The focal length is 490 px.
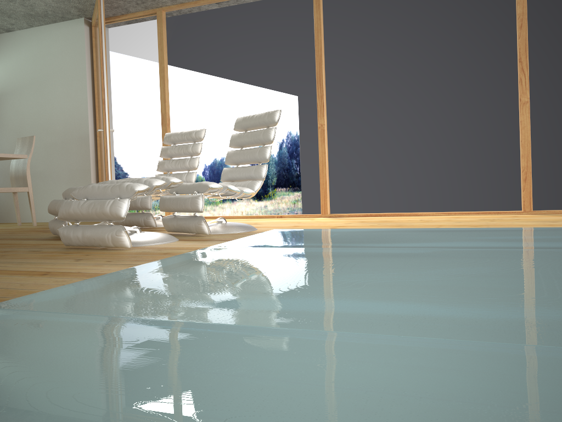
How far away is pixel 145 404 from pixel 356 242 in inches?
83.2

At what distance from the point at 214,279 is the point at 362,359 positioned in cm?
97

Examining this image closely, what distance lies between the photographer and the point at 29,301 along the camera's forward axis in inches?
61.1

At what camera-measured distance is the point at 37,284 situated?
1.84m

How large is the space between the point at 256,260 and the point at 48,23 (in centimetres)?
522

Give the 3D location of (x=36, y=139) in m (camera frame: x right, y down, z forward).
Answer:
(-3.09, -0.71, 6.15)

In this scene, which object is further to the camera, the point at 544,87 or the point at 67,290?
the point at 544,87

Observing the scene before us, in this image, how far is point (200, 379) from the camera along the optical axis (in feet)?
2.82

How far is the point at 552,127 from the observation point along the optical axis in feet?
14.1

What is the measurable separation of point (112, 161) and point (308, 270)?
16.2 ft

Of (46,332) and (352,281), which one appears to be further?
(352,281)

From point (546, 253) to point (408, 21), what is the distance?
3.21m

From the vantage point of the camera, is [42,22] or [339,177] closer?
[339,177]

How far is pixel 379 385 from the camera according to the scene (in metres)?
0.81

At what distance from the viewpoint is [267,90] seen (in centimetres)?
521

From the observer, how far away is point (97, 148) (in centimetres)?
592

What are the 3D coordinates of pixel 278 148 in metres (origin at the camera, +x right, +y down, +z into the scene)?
(-0.03, -0.51, 5.19)

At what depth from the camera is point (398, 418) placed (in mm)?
688

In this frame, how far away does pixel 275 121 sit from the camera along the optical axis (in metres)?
3.96

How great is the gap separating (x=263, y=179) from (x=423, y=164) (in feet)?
5.65

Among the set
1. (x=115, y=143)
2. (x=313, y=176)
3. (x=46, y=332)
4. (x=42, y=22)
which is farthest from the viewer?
(x=115, y=143)

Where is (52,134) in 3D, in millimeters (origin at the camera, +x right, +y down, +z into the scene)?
(-2838, -771, 6054)

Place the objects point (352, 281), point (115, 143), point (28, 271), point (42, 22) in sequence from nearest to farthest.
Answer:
point (352, 281) → point (28, 271) → point (42, 22) → point (115, 143)
